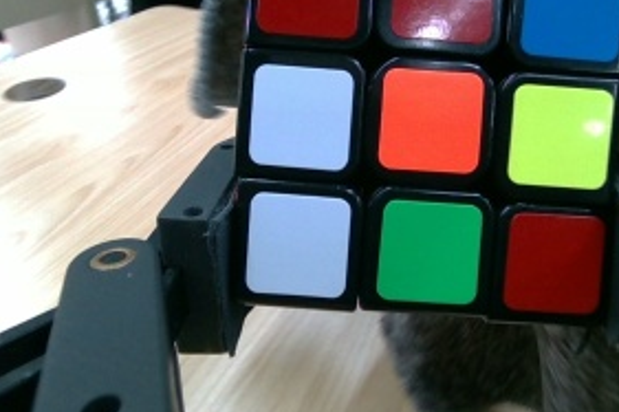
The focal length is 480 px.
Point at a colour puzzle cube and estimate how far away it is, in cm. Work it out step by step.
Pixel: (437, 49)
Opposite edges: (241, 109), (614, 139)
Size in pixels = √((614 - 241)² + (139 - 109)²) = 374 px
Real size ≈ 6.2 cm
Depth = focal length · real size / size in pixels = 480 · 6.2 / 374 = 8.0 cm
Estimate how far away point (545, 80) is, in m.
0.08
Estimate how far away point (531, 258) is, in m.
0.08
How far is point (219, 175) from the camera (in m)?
0.09
